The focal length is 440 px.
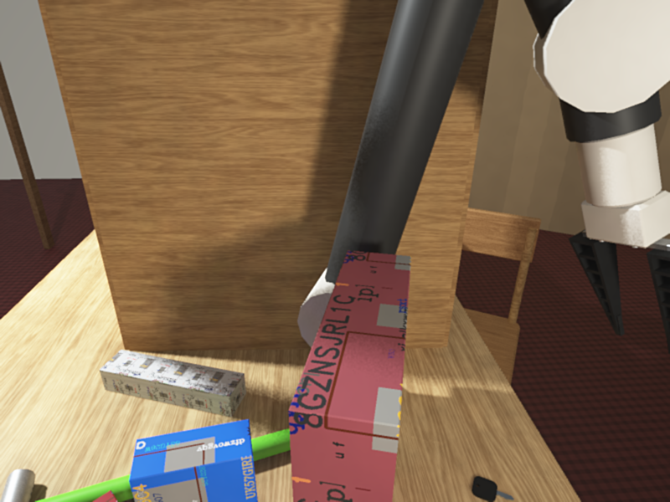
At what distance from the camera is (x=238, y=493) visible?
350mm

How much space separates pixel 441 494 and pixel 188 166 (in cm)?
50.9

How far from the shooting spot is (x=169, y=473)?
0.323 meters

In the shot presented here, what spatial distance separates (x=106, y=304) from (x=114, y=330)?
97mm

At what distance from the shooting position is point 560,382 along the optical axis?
195.1cm

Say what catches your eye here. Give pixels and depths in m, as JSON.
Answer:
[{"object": "key", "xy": [487, 489], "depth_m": 0.505}, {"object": "box", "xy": [174, 382], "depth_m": 0.605}]

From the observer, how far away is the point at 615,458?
5.251 ft

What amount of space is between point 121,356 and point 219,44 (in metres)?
0.457

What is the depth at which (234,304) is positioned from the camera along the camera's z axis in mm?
690

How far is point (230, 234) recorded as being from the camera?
2.093 feet

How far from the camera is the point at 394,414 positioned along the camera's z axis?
0.237 m

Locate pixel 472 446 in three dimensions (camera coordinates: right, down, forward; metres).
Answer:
(0.175, 0.248, 0.562)

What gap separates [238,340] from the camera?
72.1 centimetres

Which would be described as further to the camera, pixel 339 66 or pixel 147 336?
pixel 147 336

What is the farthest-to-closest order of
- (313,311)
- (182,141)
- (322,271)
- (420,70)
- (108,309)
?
(108,309), (322,271), (182,141), (313,311), (420,70)

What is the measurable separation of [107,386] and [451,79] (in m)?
0.606

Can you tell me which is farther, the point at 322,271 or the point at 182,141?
the point at 322,271

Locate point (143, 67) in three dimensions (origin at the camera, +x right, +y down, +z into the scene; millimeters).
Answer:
(-232, -223, 538)
